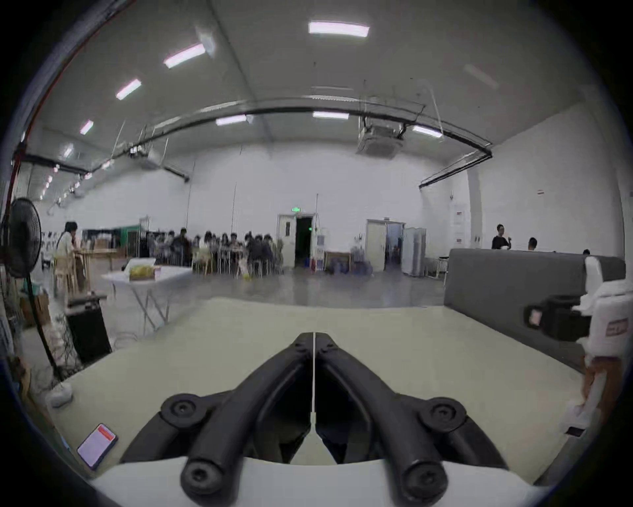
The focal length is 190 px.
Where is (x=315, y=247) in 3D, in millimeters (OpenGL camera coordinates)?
(-51, 270, -7252)

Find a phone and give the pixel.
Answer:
(97,444)

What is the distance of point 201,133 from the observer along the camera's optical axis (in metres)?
5.428

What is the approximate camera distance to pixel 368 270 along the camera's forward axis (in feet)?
21.601

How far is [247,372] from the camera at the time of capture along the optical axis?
58.1 centimetres

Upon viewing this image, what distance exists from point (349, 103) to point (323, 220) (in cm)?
439.4

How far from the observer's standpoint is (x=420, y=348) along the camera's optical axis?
0.731 m

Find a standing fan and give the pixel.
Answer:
(21,237)

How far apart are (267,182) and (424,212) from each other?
6937 mm

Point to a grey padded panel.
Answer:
(513,284)

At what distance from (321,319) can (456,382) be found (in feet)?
2.875

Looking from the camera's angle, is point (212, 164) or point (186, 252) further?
point (212, 164)

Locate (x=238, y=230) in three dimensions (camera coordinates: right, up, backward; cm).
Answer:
(-322.0, 99.4, -726.0)

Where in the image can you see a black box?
(87, 329)

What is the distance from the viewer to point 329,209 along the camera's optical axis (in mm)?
7339

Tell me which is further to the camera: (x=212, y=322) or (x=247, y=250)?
(x=247, y=250)

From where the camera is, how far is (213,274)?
206.24 inches

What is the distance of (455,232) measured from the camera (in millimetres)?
6857

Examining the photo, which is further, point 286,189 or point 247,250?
point 286,189

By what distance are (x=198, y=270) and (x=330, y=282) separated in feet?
12.968

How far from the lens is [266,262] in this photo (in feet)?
17.979
